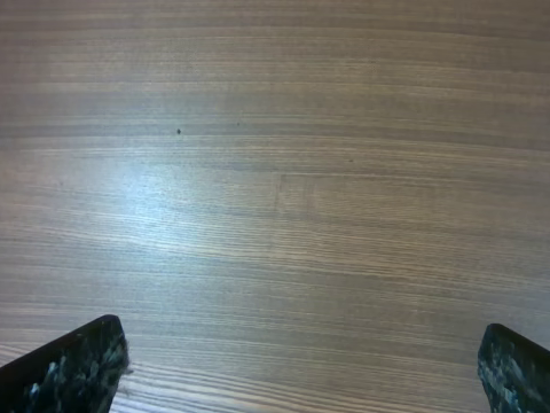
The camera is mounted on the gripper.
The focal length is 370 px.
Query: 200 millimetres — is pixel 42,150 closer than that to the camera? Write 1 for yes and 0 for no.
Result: 0
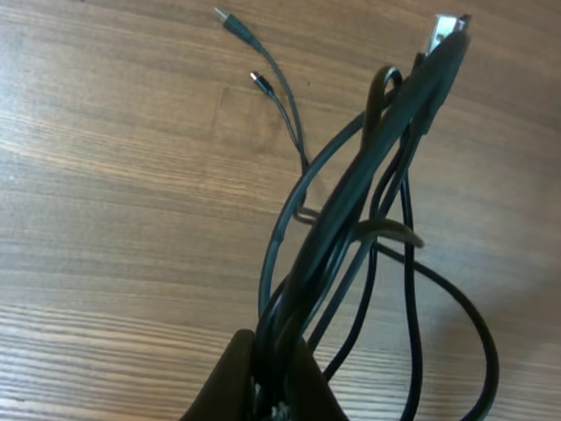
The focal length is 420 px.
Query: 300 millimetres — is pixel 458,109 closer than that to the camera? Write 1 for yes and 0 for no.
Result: 0
